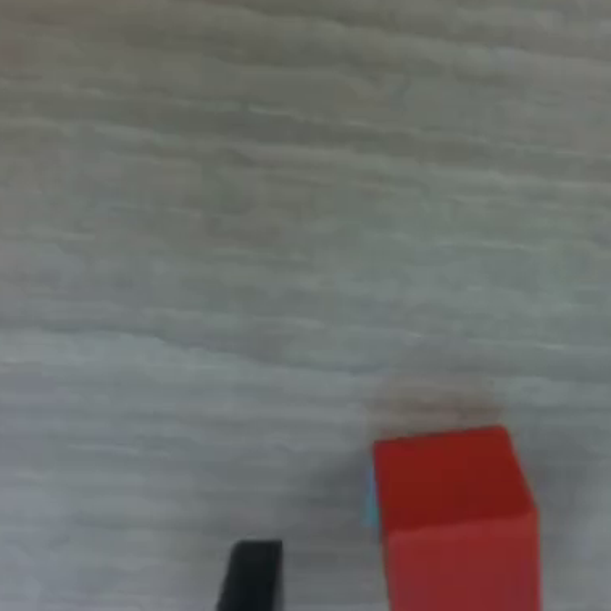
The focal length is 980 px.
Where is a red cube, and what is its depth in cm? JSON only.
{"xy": [453, 497], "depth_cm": 16.8}
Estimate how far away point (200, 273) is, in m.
0.170
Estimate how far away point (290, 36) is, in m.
0.157
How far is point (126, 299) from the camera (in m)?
0.171
